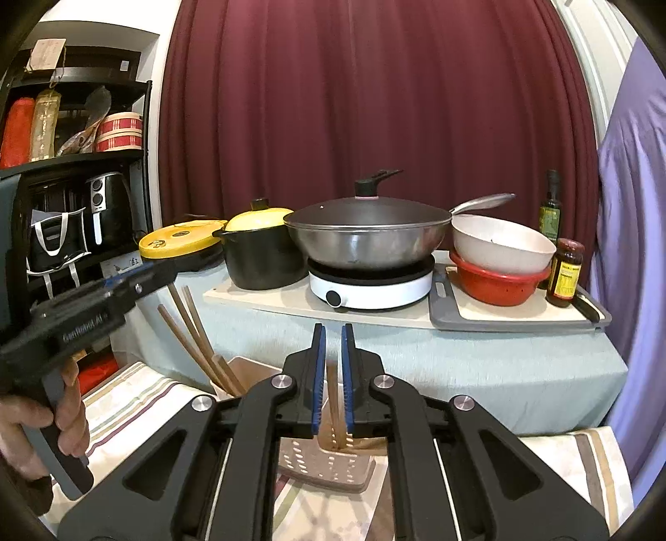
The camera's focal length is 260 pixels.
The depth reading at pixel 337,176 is 86.5 cm.
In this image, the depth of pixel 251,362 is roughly 28.6 cm.
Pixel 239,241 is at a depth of 53.8 cm.
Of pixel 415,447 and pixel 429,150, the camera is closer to pixel 415,447.
